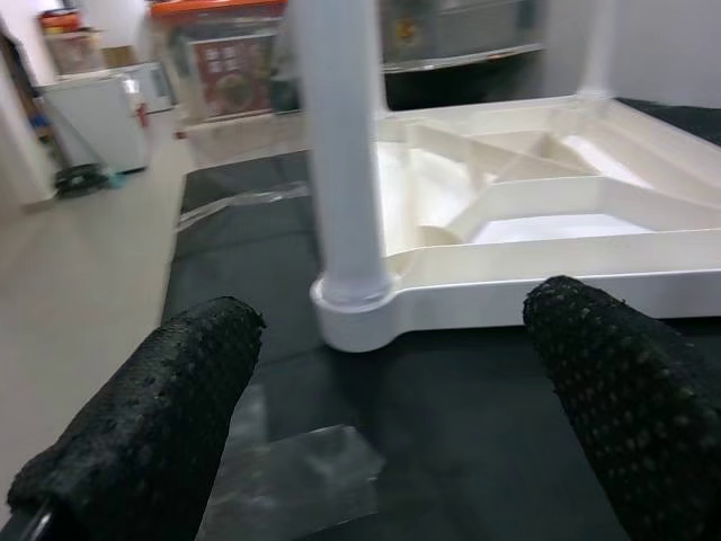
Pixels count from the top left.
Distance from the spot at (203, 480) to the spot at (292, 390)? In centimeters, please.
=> 20.9
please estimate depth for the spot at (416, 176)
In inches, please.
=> 21.1
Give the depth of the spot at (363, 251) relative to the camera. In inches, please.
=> 10.5
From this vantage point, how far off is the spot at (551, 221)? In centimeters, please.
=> 41.3
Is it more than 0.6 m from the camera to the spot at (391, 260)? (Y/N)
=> N
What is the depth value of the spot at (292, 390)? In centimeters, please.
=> 27.5
